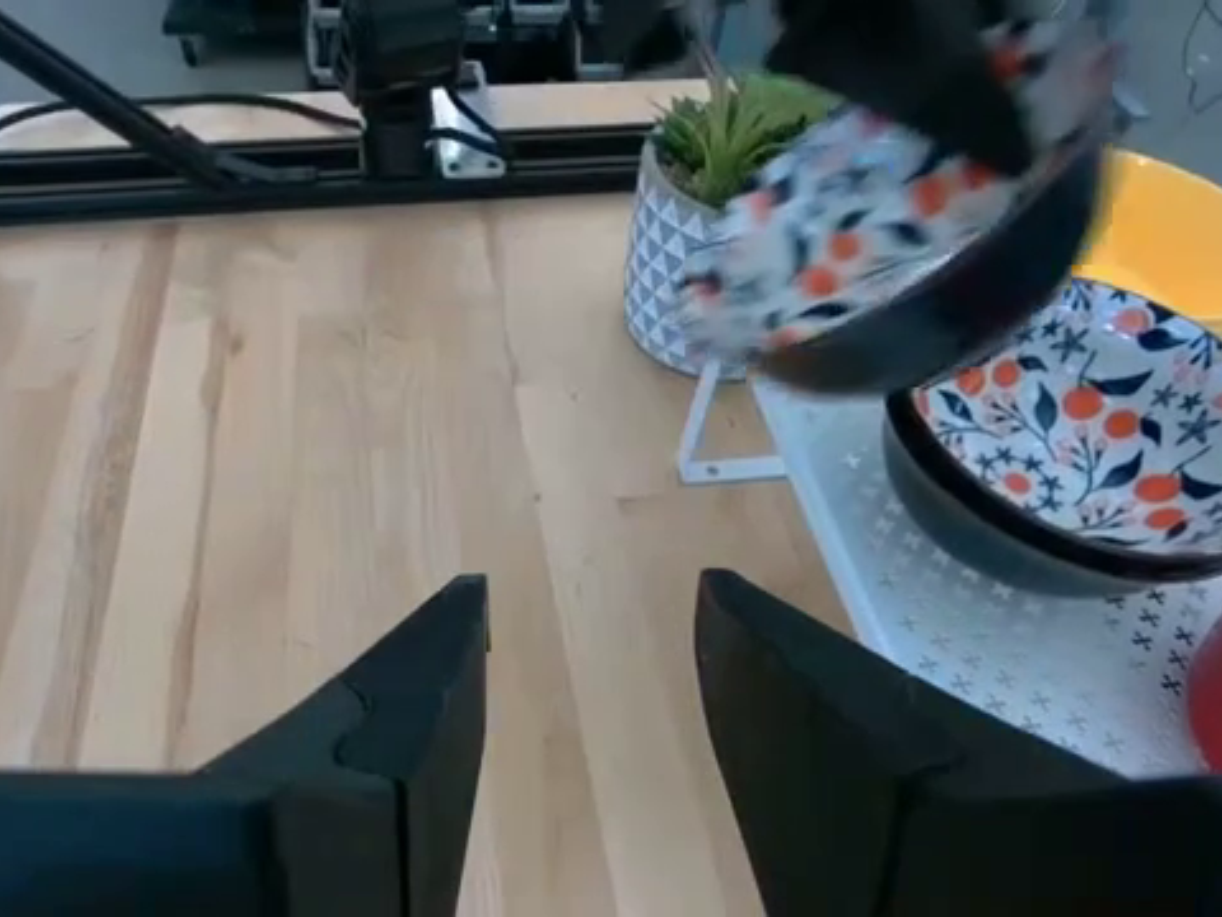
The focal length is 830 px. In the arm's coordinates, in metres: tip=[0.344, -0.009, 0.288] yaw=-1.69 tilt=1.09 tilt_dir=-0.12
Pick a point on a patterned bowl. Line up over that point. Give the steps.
Patterned bowl: at (1116, 441)
Spot straight below the gripper: below the image
Gap right in the image ≈ 0.207 m
Gap up in the image ≈ 0.144 m
Image right, in the arm's axes = (cos(yaw), sin(yaw)) = (cos(-1.69), sin(-1.69)) = (-0.119, -0.993)
Image up, in the arm's axes = (-sin(yaw), cos(yaw)) = (0.993, -0.119)
Move = gap right × image right + gap up × image up = 0.207 × (-0.119, -0.993) + 0.144 × (0.993, -0.119) = (0.118, -0.223) m
Target = tip + move = (0.344, -0.009) + (0.118, -0.223) = (0.462, -0.232) m
Distance to move = √(0.118² + (-0.223)²) = 0.252 m
Lined up before the move (within 0.02 m)? 0.252 ≥ 0.02, so no
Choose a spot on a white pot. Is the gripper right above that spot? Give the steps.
White pot: at (673, 220)
Spot straight below the gripper: below the image
Gap right in the image ≈ 0.085 m
Gap up in the image ≈ 0.364 m
Image right, in the arm's axes = (cos(yaw), sin(yaw)) = (cos(-1.69), sin(-1.69)) = (-0.119, -0.993)
Image up, in the arm's axes = (-sin(yaw), cos(yaw)) = (0.993, -0.119)
Move = gap right × image right + gap up × image up = 0.085 × (-0.119, -0.993) + 0.364 × (0.993, -0.119) = (0.351, -0.128) m
Target = tip + move = (0.344, -0.009) + (0.351, -0.128) = (0.695, -0.137) m
Distance to move = √(0.351² + (-0.128)²) = 0.374 m
Lined up (within 0.02 m)? 0.374 ≥ 0.02, so no
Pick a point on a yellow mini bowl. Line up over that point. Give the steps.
Yellow mini bowl: at (1190, 250)
Spot straight below the gripper: below the image
Gap right in the image ≈ 0.285 m
Gap up in the image ≈ 0.246 m
Image right, in the arm's axes = (cos(yaw), sin(yaw)) = (cos(-1.69), sin(-1.69)) = (-0.119, -0.993)
Image up, in the arm's axes = (-sin(yaw), cos(yaw)) = (0.993, -0.119)
Move = gap right × image right + gap up × image up = 0.285 × (-0.119, -0.993) + 0.246 × (0.993, -0.119) = (0.210, -0.312) m
Target = tip + move = (0.344, -0.009) + (0.210, -0.312) = (0.554, -0.321) m
Distance to move = √(0.210² + (-0.312)²) = 0.376 m
Lined up before the move (within 0.02 m)? 0.376 ≥ 0.02, so no
